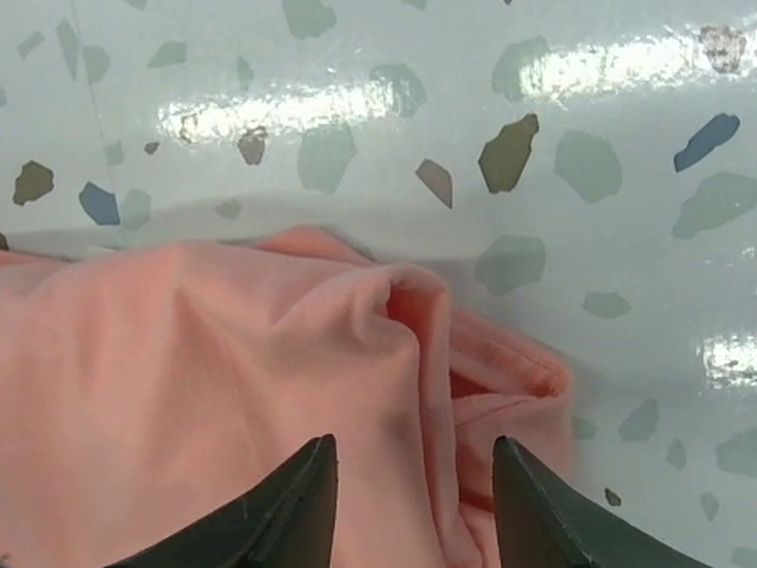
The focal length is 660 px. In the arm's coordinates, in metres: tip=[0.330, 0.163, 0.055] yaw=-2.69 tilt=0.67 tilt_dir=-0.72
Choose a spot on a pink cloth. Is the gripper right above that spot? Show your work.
Pink cloth: at (61, 407)
Spot straight below the gripper: (439, 422)
Offset right in the picture ~ -0.109 m
Offset up in the picture ~ -0.002 m
Picture right, in the arm's axes = (cos(yaw), sin(yaw)) = (cos(-2.69), sin(-2.69)) = (-0.900, -0.436)
Picture up, in the arm's axes = (-sin(yaw), cos(yaw)) = (0.436, -0.900)
Move = offset right * picture right + offset up * picture up = -0.109 * (-0.900, -0.436) + (-0.002) * (0.436, -0.900) = (0.097, 0.049) m
Goal = tip + move = (0.330, 0.163) + (0.097, 0.049) = (0.427, 0.212) m
Length of the move = sqrt(0.097**2 + 0.049**2) = 0.109 m
Lined up (within 0.02 m)? 0.109 >= 0.02, so no
